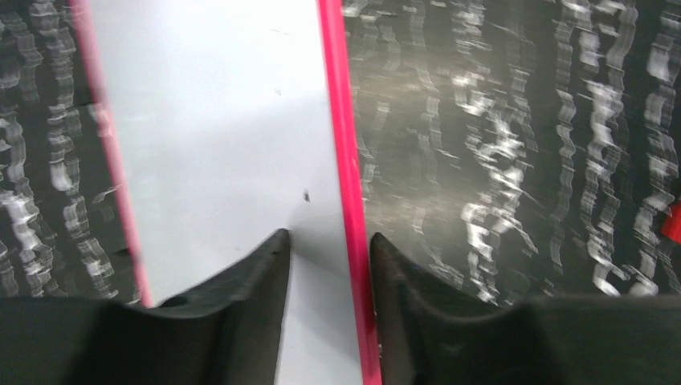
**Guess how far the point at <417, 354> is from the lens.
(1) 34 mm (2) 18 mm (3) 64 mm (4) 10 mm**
3

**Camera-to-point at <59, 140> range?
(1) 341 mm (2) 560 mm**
1

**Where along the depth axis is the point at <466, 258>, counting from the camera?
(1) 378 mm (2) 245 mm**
1

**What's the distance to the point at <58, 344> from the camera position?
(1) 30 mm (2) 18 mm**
1

